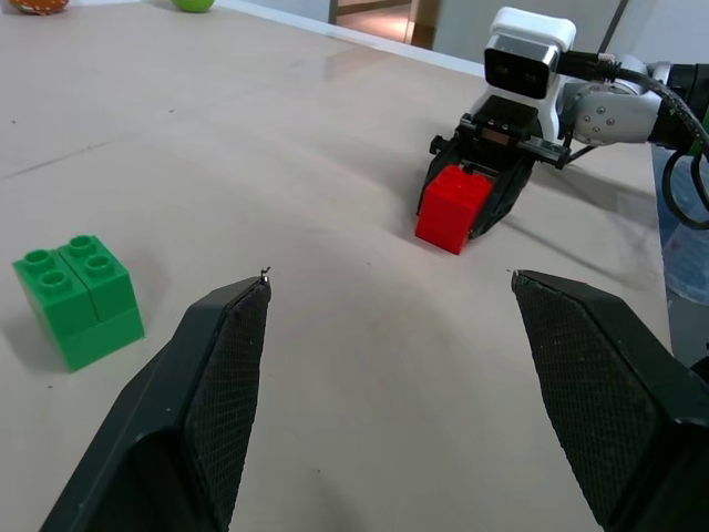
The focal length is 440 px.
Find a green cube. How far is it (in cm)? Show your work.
Location: (78, 287)
Opposite edges: (59, 248), (110, 352)
Size in pixels = √((110 − 59)² + (352 − 248)²) = 116 px
Actual size ≈ 4.6 cm
Depth = focal length × actual size / size in pixels = 440 × 4.6 / 116 = 17.4 cm
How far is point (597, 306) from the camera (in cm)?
7.5
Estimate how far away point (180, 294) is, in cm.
21.4
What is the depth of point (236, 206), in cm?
28.0
